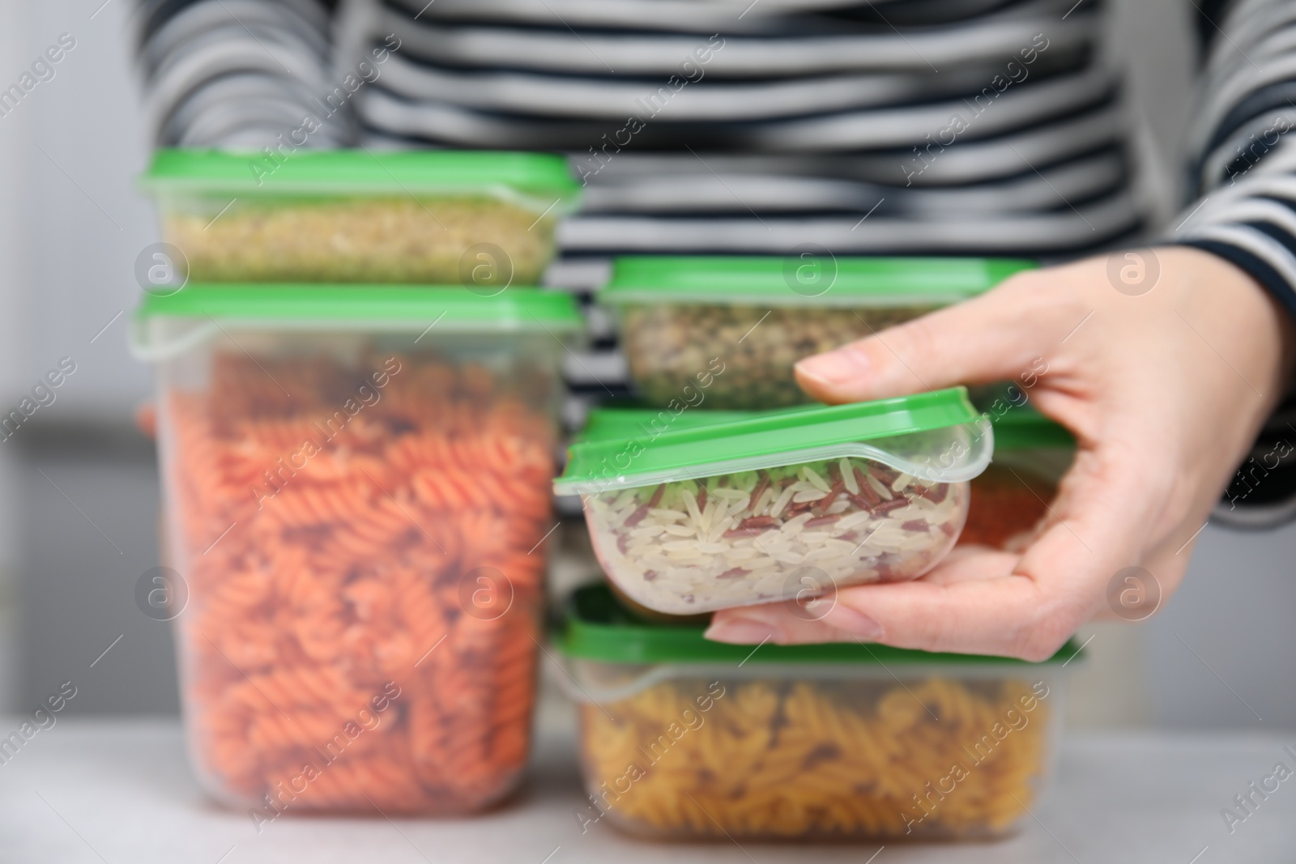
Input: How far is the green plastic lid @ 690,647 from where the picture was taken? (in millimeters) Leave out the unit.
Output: 449
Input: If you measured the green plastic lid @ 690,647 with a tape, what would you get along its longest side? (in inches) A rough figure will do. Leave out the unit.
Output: 6
